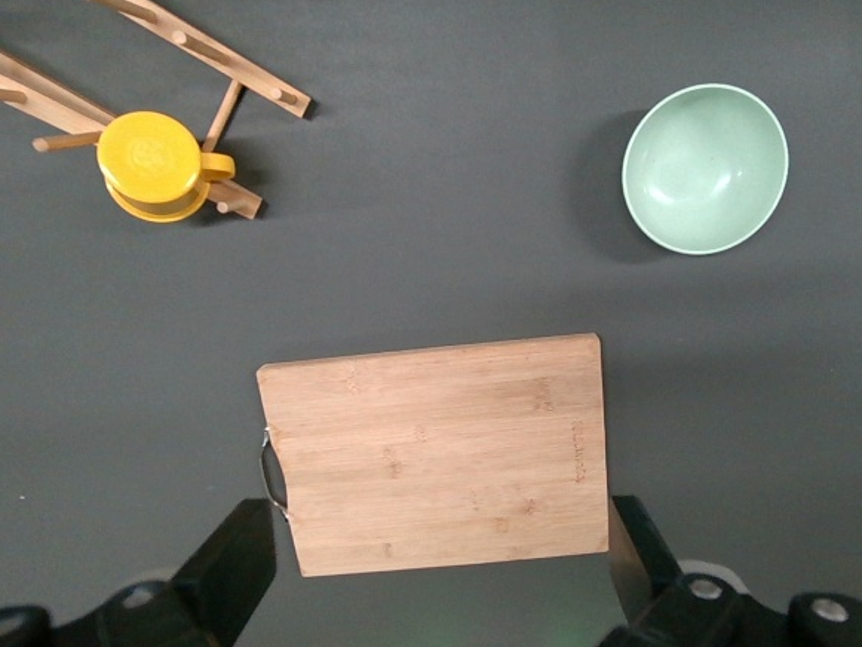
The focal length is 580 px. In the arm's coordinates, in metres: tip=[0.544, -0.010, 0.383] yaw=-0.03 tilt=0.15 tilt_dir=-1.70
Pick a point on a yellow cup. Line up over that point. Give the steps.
Yellow cup: pixel (159, 175)
Where the gripper would land: (474, 286)
Gap right in the image ≈ -0.224 m
Gap up in the image ≈ 0.106 m
Image right, in the arm's axes = (cos(yaw), sin(yaw)) = (cos(-0.03), sin(-0.03)) = (1.000, -0.030)
Image up, in the arm's axes = (-sin(yaw), cos(yaw)) = (0.030, 1.000)
Move = gap right × image right + gap up × image up = -0.224 × (1.000, -0.030) + 0.106 × (0.030, 1.000) = (-0.221, 0.113) m
Goal = tip + move = (0.544, -0.010) + (-0.221, 0.113) = (0.323, 0.103) m
Distance to move = √((-0.221)² + 0.113²) = 0.248 m
Lined up before moving (within 0.02 m)? 0.248 ≥ 0.02, so no
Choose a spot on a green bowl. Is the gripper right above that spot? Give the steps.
Green bowl: pixel (706, 155)
Where the gripper would land: (474, 286)
Gap right in the image ≈ 0.206 m
Gap up in the image ≈ 0.117 m
Image right, in the arm's axes = (cos(yaw), sin(yaw)) = (cos(-0.03), sin(-0.03)) = (1.000, -0.030)
Image up, in the arm's axes = (-sin(yaw), cos(yaw)) = (0.030, 1.000)
Move = gap right × image right + gap up × image up = 0.206 × (1.000, -0.030) + 0.117 × (0.030, 1.000) = (0.210, 0.111) m
Goal = tip + move = (0.544, -0.010) + (0.210, 0.111) = (0.754, 0.101) m
Distance to move = √(0.210² + 0.111²) = 0.238 m
Lined up (within 0.02 m)? 0.238 ≥ 0.02, so no
